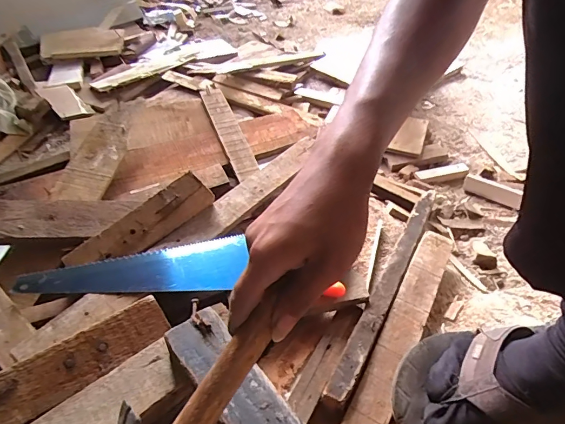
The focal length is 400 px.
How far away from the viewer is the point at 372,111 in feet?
0.927

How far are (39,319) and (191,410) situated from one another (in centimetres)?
34.7

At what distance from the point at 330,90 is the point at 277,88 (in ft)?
0.477

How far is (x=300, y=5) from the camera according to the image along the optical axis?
1598mm

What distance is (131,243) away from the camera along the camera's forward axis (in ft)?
1.824

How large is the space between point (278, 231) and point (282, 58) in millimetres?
968

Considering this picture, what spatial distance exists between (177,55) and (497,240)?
3.011ft

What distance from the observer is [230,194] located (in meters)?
0.642

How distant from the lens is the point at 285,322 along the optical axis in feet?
0.940

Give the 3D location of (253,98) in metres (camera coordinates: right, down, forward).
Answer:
(-0.067, -0.270, 0.960)

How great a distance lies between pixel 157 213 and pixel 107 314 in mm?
152

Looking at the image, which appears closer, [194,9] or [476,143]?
[476,143]

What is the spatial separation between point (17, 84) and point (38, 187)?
18.70 inches

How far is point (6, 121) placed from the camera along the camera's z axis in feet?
2.879

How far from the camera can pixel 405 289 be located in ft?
1.749

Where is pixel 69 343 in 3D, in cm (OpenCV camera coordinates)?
(-22.1, 13.6, 42.8)

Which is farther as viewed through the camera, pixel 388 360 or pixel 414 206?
pixel 414 206

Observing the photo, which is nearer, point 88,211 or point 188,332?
point 188,332

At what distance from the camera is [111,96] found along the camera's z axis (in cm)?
99.5

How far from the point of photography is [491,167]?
798 mm

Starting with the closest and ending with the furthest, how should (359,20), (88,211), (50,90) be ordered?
(88,211), (50,90), (359,20)

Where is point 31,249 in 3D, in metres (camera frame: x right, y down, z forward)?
(-0.356, 0.053, 0.586)

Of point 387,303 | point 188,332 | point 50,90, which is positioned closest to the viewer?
point 188,332
